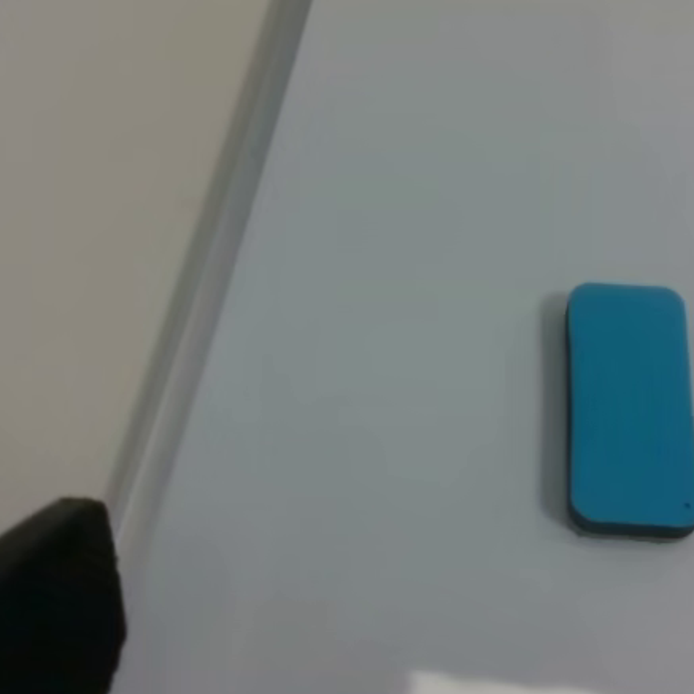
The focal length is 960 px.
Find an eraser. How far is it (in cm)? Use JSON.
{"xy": [634, 459], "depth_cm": 35.4}
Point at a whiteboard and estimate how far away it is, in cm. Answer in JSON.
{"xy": [507, 134], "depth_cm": 45.7}
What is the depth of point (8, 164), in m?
0.430
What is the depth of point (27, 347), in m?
0.380
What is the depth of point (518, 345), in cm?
39.8
